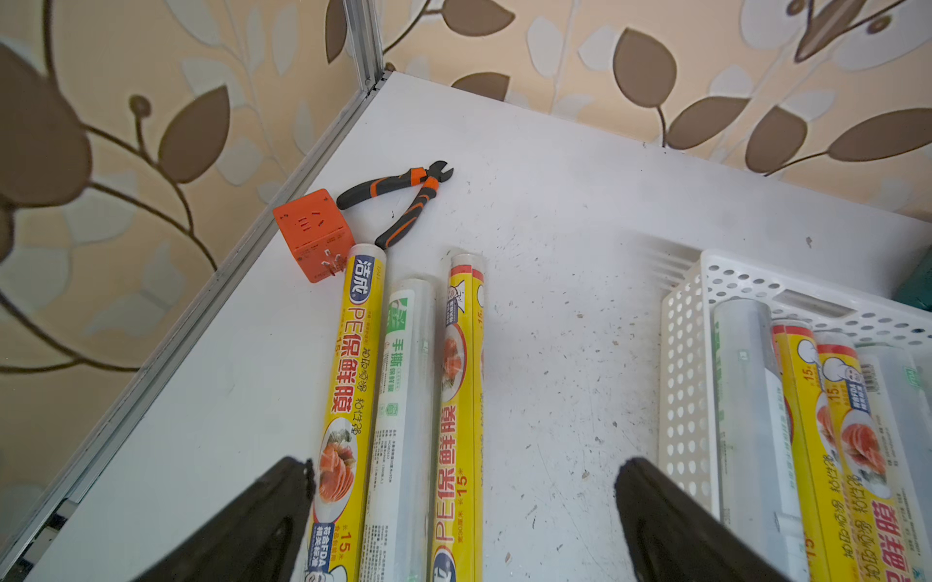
1. The orange cube at column 313, row 237 — how far ahead of the fingertips along the approach axis? Tell me briefly.
Still 9.7 inches.
2. left or right of the jaws: the orange cube at column 313, row 237
Tell me briefly.
Left, I think.
